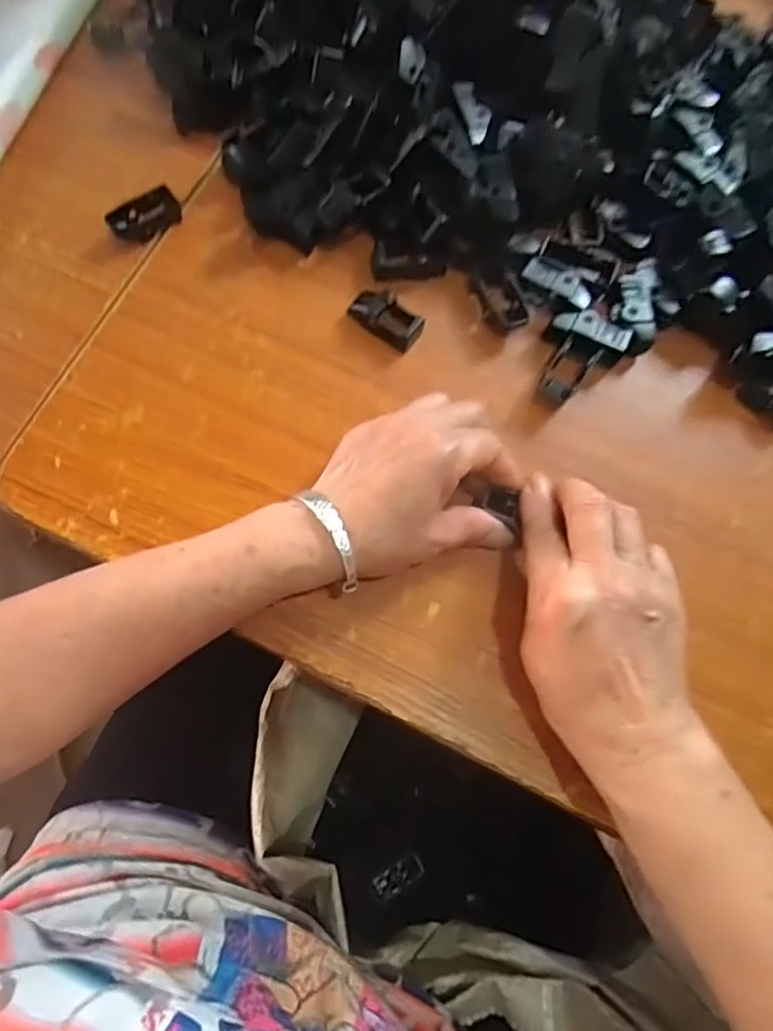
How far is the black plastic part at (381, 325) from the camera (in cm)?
41.7
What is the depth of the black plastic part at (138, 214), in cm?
44.3
